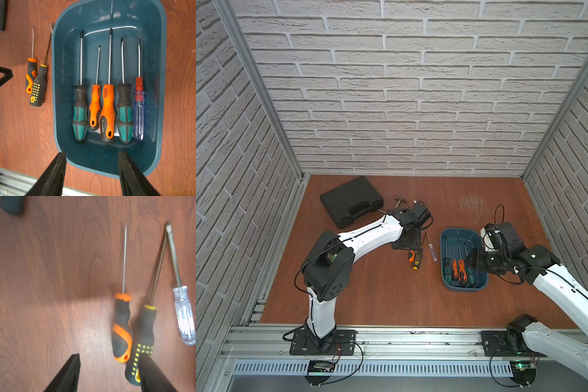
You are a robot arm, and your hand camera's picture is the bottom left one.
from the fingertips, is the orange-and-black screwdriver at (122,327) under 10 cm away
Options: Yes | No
Yes
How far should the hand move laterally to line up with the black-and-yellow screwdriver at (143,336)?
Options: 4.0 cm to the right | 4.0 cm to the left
4.0 cm to the right
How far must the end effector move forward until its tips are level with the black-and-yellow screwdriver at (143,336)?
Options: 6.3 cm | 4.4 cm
4.4 cm
